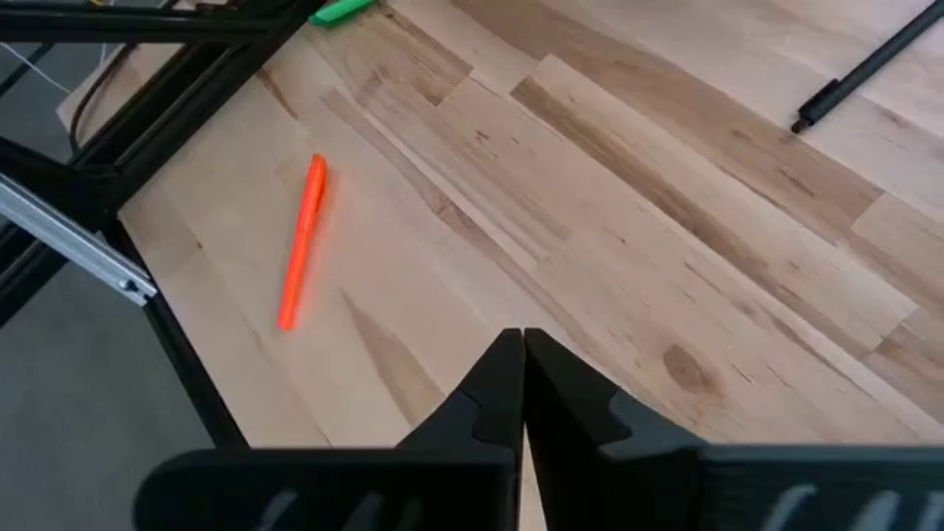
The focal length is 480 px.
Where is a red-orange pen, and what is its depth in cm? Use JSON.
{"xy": [319, 168], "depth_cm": 37.9}
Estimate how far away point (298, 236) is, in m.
0.368
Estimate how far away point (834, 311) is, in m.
0.264
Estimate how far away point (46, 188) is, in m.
0.397
